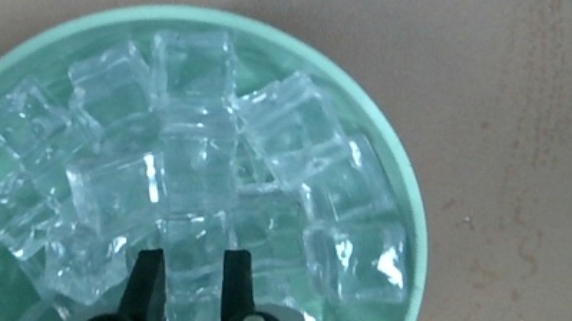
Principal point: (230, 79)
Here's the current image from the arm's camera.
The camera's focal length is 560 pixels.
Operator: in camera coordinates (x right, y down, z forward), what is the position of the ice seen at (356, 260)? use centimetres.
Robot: 3.6, 5.1, 15.7
